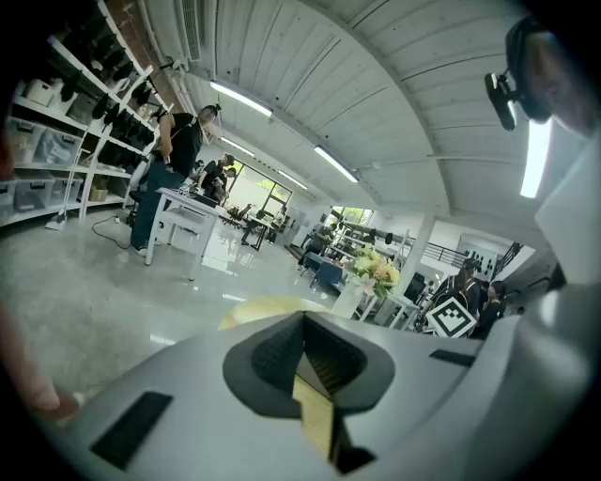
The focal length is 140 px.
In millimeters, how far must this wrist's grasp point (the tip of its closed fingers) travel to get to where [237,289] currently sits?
1780

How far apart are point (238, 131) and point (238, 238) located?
3207mm

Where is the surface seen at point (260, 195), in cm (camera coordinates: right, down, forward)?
(-145.1, -167.1, 488.9)

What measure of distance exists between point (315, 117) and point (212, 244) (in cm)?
302.6

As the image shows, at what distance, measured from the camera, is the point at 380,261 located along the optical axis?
1.362 ft

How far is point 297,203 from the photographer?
5.164 m

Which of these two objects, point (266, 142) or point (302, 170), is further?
point (302, 170)

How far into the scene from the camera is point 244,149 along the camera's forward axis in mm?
3862

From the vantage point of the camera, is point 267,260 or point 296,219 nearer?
point 267,260

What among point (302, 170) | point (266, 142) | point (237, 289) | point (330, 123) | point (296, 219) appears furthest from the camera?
point (296, 219)

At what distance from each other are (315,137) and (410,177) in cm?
205.5

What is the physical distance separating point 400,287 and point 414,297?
788 mm

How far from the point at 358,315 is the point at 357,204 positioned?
342.3 cm

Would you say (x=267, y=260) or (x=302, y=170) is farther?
(x=302, y=170)

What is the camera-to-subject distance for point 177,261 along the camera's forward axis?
4.536 ft

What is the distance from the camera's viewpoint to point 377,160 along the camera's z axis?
2.321 m

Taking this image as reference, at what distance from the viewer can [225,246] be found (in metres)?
2.766

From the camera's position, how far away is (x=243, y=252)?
9.869 feet

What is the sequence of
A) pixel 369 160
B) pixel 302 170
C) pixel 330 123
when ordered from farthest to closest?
pixel 302 170 > pixel 369 160 > pixel 330 123

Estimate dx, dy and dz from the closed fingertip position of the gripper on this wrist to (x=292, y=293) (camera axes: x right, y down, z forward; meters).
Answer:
(-0.144, 0.820, 2.186)

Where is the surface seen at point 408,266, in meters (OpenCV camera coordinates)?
(2.280, 0.517, 2.531)

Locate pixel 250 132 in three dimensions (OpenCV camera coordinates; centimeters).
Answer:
(-142.5, -309.3, 330.1)

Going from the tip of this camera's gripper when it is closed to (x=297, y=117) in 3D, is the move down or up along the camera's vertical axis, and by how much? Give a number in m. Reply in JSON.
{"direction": "up", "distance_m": 2.427}

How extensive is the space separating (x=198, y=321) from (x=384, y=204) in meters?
4.549

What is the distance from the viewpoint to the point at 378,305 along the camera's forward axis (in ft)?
9.045

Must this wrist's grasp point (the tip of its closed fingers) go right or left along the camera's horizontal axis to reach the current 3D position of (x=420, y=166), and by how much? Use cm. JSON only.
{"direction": "right", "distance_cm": 201.0}

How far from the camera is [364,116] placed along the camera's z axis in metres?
1.540
